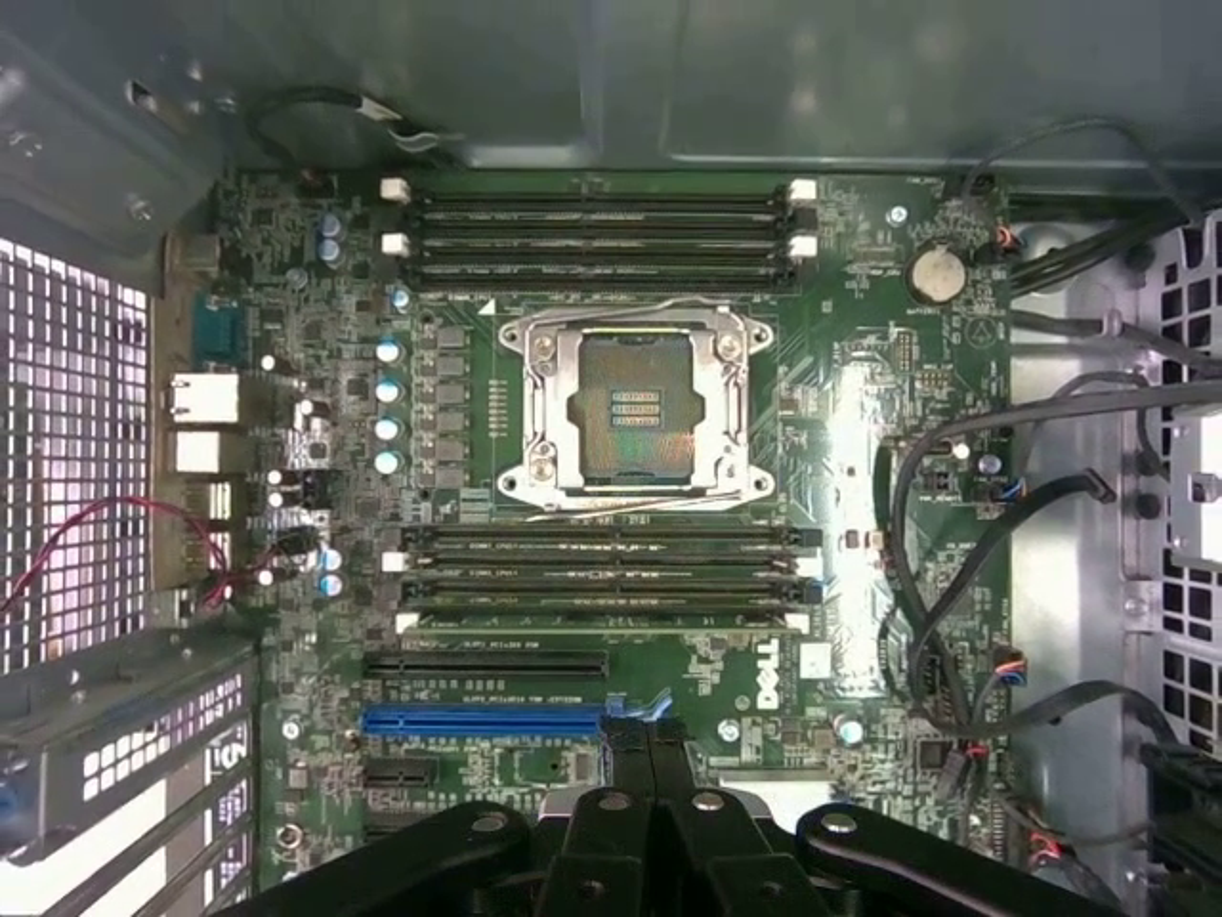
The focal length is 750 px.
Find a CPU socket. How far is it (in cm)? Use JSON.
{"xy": [634, 409], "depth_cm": 28.3}
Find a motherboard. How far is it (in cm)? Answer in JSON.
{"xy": [566, 419], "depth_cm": 27.9}
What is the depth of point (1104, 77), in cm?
22.2
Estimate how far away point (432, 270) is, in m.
0.28
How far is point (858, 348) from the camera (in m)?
0.29
